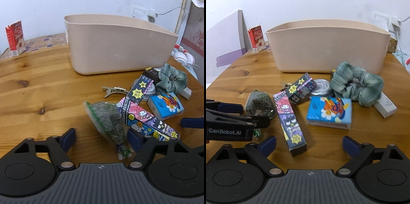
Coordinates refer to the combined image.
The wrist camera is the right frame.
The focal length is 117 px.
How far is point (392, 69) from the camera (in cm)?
28.6
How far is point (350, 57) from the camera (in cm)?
21.8
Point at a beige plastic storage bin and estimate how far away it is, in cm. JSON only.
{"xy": [327, 47], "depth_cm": 20.8}
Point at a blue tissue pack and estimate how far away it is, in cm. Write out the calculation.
Position in the image: (330, 110)
Endpoints: (308, 109), (351, 114)
Span in pixels = sqrt((351 - 308)^2 + (114 - 109)^2) = 43 px
Actual span: about 6.4 cm
Distance = focal length * actual span / span in pixels = 117 * 6.4 / 43 = 17.4 cm
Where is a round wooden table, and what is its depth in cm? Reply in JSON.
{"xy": [327, 144], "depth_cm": 15.6}
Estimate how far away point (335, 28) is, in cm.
17.1
